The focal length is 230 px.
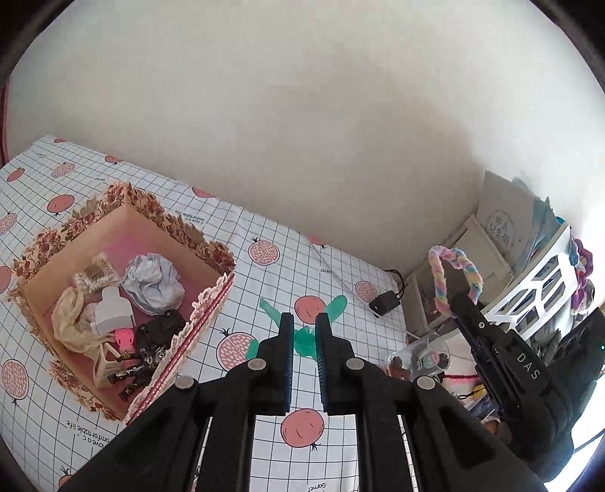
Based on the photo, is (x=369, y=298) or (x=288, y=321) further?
(x=369, y=298)

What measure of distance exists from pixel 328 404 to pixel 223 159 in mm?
493

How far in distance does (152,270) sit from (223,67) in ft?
1.206

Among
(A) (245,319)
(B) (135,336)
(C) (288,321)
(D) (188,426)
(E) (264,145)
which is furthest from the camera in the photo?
(E) (264,145)

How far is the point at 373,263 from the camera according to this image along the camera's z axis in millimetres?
672

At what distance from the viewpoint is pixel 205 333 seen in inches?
11.86

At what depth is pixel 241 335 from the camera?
0.326 meters

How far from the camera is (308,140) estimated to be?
1.403ft

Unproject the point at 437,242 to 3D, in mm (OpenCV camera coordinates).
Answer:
(404, -52, 601)

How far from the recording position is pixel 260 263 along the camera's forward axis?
433 mm

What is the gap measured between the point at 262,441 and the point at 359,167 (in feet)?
1.765

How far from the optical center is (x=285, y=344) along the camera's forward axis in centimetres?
9.4

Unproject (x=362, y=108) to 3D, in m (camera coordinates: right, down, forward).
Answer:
(0.122, -0.302, 0.380)

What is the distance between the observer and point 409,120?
0.391 metres

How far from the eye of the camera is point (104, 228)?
0.256 m

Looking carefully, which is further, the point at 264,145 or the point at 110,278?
the point at 264,145

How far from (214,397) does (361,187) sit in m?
0.526
